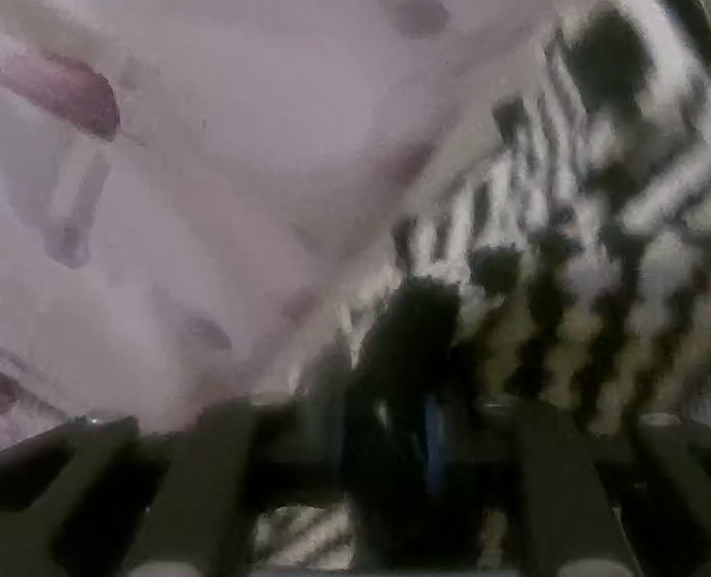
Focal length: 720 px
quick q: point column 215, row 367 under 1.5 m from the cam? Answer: Yes.
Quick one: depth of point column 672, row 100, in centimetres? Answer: 28.2 cm.
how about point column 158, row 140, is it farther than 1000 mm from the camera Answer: No.
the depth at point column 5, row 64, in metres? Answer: 0.655 m.
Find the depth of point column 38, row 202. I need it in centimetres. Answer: 85.8 cm.
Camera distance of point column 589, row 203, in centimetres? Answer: 31.4 cm.
